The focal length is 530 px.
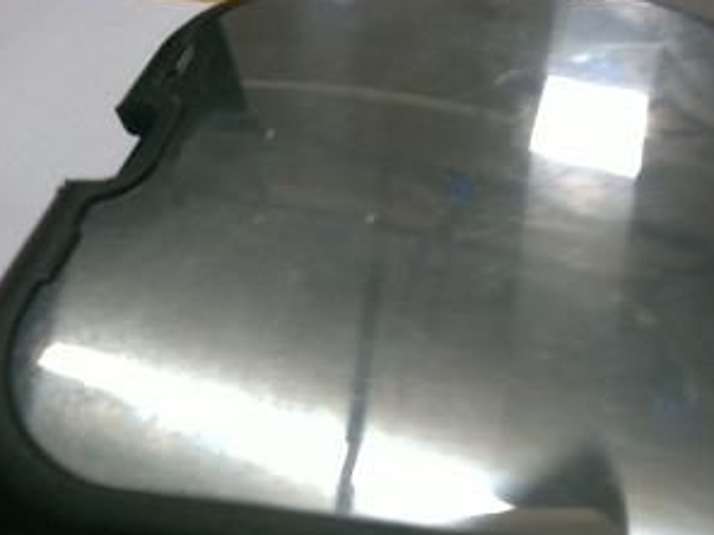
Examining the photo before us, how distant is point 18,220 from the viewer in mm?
178

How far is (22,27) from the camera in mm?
265

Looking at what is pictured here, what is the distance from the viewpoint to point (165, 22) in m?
0.260

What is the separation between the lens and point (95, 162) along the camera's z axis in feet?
0.638

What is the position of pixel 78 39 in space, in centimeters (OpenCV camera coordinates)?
(-13.6, -11.1, 25.5)

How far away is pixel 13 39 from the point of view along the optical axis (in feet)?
0.848

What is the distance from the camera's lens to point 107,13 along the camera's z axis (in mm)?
270

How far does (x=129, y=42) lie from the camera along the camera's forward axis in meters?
0.249

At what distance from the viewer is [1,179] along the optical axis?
19.2cm

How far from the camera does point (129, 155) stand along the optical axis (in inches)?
7.74
